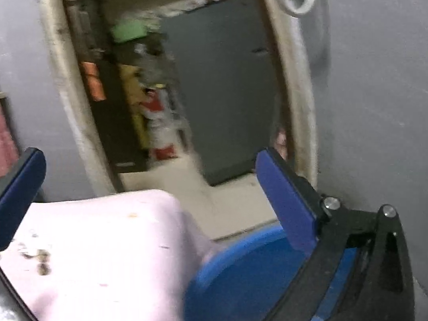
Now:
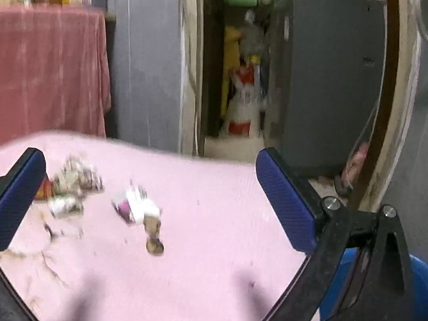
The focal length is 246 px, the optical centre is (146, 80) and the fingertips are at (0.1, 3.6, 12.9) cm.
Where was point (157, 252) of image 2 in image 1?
[46, 273]
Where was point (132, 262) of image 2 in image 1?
[31, 282]
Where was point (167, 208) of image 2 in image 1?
[59, 241]
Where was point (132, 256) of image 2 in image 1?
[30, 278]
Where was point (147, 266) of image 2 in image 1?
[38, 282]
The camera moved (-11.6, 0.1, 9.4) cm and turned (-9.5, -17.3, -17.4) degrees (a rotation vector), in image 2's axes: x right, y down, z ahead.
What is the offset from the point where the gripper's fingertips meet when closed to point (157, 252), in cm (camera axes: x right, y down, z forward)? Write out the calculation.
Same point in image 1: (46, 273)
Lens distortion: too large to triangulate
Estimated depth ≈ 17.8 cm
Right of the camera ≈ 1.0 cm
Down from the camera ≈ 15.2 cm
Offset = (right, down, depth) - fingertips = (1.0, 15.2, 17.8) - (0.1, 3.6, 12.9) = (0.9, 11.6, 4.9) cm
Would the fingertips close on that exact spot? no
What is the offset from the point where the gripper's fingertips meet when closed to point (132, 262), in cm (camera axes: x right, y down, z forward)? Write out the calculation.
Same point in image 1: (31, 282)
Lens distortion: too large to triangulate
Estimated depth ≈ 16.5 cm
Right of the camera ≈ -1.2 cm
Down from the camera ≈ 15.4 cm
Offset = (right, down, depth) - fingertips = (-1.2, 15.4, 16.5) - (0.1, 3.6, 12.9) = (-1.3, 11.8, 3.6) cm
Would the fingertips close on that exact spot? no
